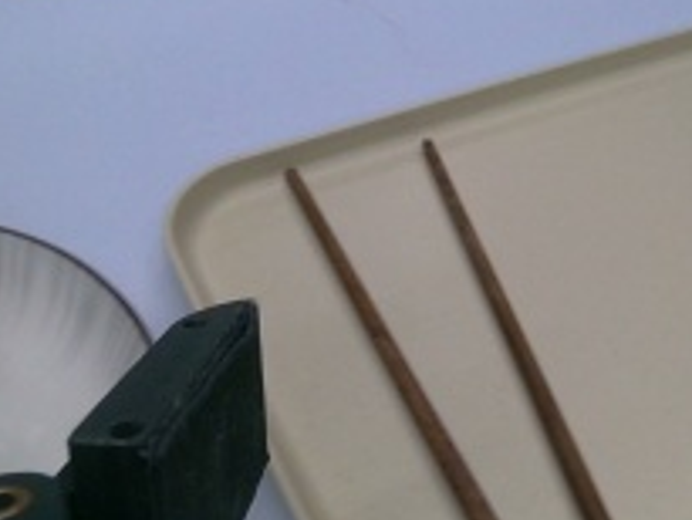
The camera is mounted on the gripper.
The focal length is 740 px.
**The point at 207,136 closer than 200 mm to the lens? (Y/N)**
N.

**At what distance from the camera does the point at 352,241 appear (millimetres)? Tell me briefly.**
About 251 mm.

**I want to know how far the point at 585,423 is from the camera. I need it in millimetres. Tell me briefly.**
It's 198 mm away.

